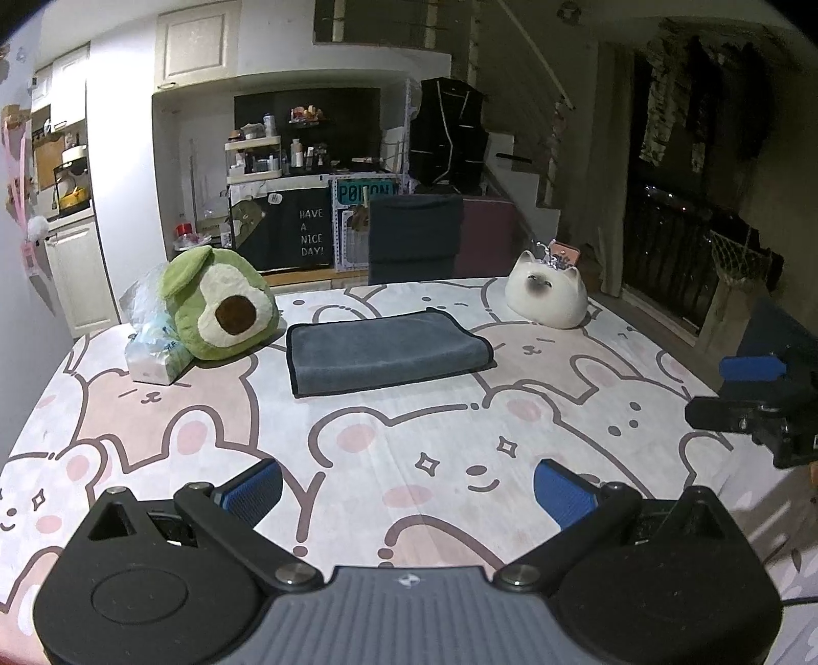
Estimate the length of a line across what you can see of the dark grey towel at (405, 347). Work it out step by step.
Actual size: about 30.0 cm
Edge pixels: (286, 363), (484, 338)
Size in the image = sqrt((484 - 286)^2 + (363 - 338)^2) = 200 px
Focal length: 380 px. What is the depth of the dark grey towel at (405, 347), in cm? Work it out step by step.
Distance = focal length * actual size / size in the image = 380 * 30.0 / 200 = 57.0 cm
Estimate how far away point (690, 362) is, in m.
2.048
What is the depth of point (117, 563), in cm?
5.0
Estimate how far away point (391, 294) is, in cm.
79.2
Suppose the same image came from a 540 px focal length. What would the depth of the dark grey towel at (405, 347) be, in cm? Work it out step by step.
Distance = focal length * actual size / size in the image = 540 * 30.0 / 200 = 81.0 cm
